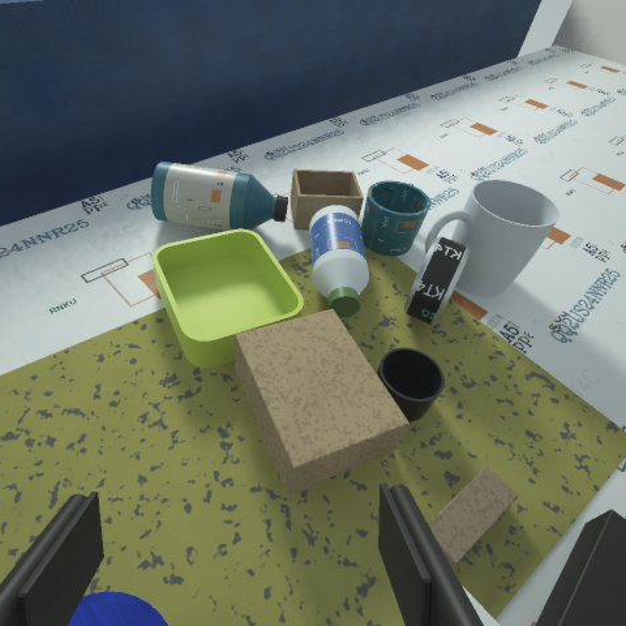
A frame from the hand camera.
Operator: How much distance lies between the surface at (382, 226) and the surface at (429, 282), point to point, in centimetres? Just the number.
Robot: 12.4
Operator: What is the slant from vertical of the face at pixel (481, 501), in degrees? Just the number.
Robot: 90
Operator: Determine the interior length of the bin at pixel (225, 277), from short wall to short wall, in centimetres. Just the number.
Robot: 13.0
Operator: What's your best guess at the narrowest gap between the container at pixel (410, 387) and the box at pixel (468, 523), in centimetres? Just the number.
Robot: 5.9
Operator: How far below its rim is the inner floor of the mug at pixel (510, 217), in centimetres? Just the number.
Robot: 9.9
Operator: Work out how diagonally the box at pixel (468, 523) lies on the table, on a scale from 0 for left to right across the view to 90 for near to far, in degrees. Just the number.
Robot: 40
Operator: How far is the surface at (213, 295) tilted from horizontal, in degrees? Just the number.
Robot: 0
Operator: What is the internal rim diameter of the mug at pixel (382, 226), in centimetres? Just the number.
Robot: 6.6
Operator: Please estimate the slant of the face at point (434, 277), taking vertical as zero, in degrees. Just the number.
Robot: 41
